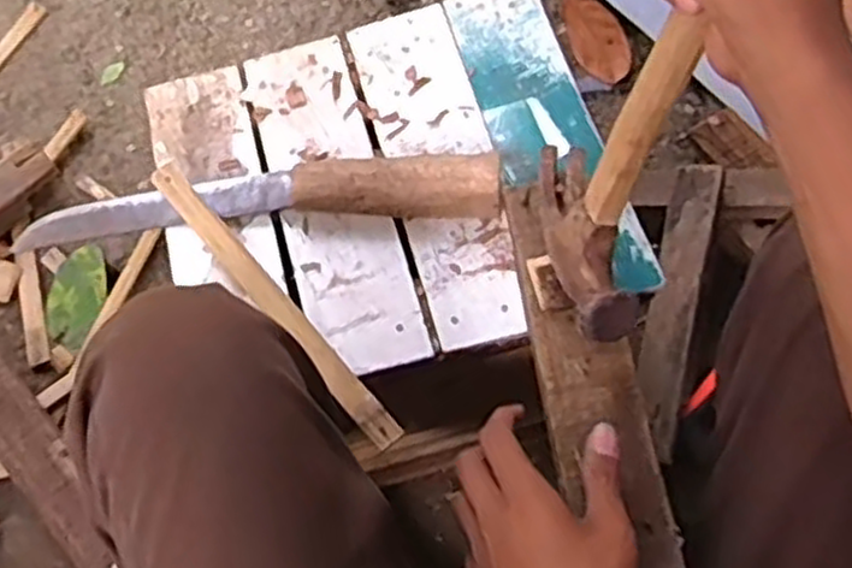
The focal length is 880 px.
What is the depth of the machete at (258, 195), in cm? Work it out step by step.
Edges: (28, 226), (499, 189)
Physical span ≈ 35.6 cm
Span in pixels = √((499 − 28)² + (226 − 189)²) = 472 px
Distance = focal length × physical span ÷ span in pixels = 880 × 35.6 ÷ 472 = 66.4 cm
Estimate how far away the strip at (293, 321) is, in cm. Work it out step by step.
Edges: (156, 167), (393, 445)
Physical span ≈ 26.1 cm
Span in pixels = √((393 − 156)² + (445 − 167)²) = 365 px
Distance = focal length × physical span ÷ span in pixels = 880 × 26.1 ÷ 365 = 62.9 cm
